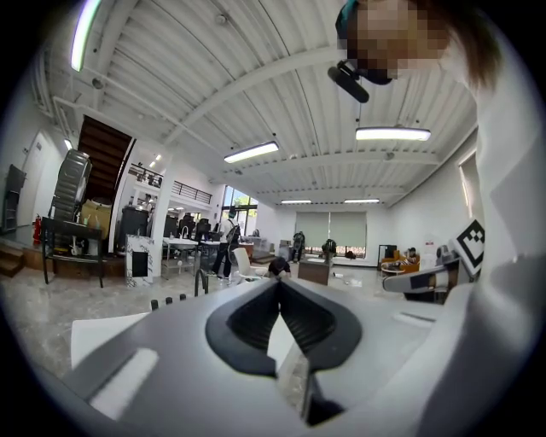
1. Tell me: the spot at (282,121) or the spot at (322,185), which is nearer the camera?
the spot at (282,121)
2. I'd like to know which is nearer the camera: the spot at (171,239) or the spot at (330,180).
the spot at (171,239)
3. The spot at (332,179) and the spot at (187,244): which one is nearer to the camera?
the spot at (187,244)
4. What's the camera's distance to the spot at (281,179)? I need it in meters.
about 3.87 metres
